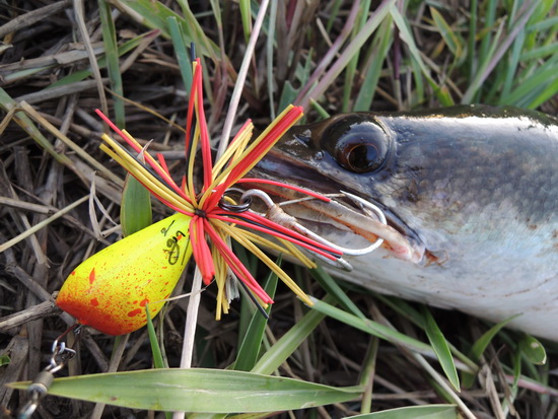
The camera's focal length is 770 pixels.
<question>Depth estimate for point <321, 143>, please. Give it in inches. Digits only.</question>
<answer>9.0</answer>
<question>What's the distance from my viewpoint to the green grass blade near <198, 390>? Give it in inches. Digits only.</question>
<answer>8.0</answer>
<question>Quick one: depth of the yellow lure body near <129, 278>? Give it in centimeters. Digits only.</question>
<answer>19.8</answer>
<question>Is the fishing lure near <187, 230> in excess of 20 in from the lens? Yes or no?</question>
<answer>No.</answer>
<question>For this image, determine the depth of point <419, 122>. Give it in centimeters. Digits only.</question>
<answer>23.2</answer>
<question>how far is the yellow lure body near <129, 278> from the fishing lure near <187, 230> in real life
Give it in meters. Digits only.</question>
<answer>0.020</answer>
